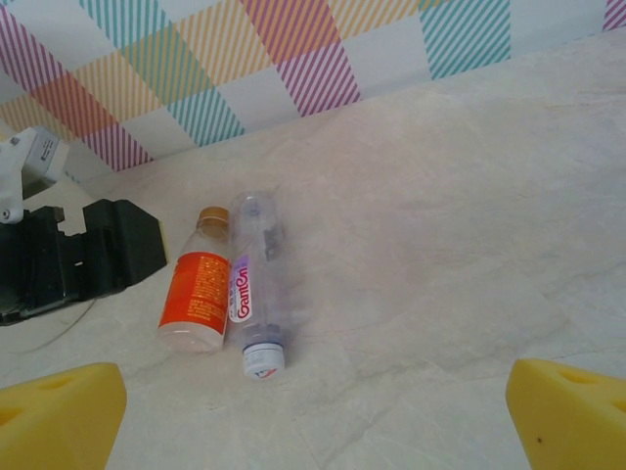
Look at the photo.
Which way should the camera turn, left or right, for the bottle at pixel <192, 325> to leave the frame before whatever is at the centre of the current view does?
Right

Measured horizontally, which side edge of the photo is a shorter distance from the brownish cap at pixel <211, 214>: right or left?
Left

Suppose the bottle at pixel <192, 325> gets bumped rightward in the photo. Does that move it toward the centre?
Yes

